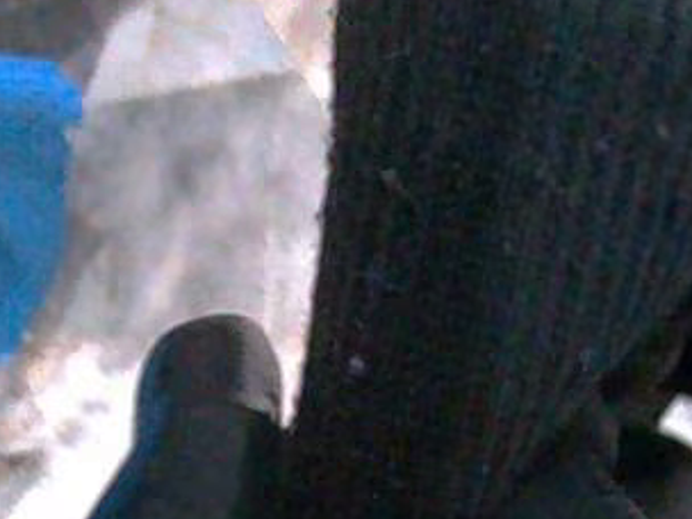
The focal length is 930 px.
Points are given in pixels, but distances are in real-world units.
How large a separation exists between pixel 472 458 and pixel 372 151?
2.2 cm

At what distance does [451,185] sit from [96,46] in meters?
1.157

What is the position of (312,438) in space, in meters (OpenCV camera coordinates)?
(-0.002, 0.013, 0.067)

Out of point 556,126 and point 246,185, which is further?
point 246,185

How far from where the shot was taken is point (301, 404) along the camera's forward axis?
0.223ft

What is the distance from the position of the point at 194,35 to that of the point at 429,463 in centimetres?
106.1

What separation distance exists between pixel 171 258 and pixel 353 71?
3.292ft

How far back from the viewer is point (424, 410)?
0.063 meters

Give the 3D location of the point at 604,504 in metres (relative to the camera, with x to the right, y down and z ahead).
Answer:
(0.018, 0.017, 0.065)

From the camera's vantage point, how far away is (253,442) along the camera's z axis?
71 millimetres

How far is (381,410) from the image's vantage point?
64mm

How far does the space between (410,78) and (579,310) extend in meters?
0.019

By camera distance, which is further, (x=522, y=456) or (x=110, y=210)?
(x=110, y=210)

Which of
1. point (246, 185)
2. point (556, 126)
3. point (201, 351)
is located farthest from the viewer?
point (246, 185)

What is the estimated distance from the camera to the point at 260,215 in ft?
3.272

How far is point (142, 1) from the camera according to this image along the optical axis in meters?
1.118

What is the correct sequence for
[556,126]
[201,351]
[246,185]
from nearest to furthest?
1. [556,126]
2. [201,351]
3. [246,185]

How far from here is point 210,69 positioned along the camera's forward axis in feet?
3.462

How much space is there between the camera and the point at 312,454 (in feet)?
0.219

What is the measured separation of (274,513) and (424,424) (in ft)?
0.044

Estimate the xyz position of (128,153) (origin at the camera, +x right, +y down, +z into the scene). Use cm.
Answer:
(-26.1, -12.6, 109.6)

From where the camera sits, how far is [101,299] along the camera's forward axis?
108.9 centimetres
